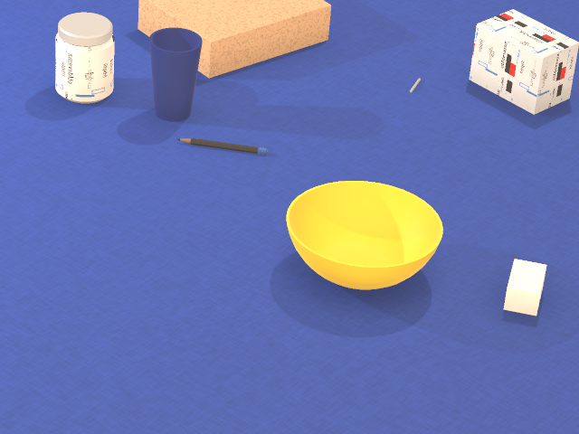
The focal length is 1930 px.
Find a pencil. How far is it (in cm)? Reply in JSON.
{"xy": [224, 146], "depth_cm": 236.5}
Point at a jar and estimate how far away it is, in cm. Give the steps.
Pixel: (84, 58)
Edge pixels: (85, 13), (85, 102)
Size in the image = 102 - 13 = 89 px
Actual size ≈ 11.3 cm
Distance = focal length · actual size / size in the image = 1930 · 11.3 / 89 = 245.0 cm
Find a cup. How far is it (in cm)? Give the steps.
Pixel: (174, 71)
Edge pixels: (175, 28), (175, 121)
Size in the image = 121 - 28 = 93 px
Actual size ≈ 11.6 cm
Distance = focal length · actual size / size in the image = 1930 · 11.6 / 93 = 240.7 cm
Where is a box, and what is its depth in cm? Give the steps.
Pixel: (523, 61)
Edge pixels: (475, 37), (571, 86)
Size in the image = √((571 - 475)² + (86 - 37)²) = 108 px
Actual size ≈ 14.1 cm
Distance = focal length · actual size / size in the image = 1930 · 14.1 / 108 = 252.0 cm
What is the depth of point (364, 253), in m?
2.19
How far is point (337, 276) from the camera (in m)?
2.09
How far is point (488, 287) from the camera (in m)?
2.16
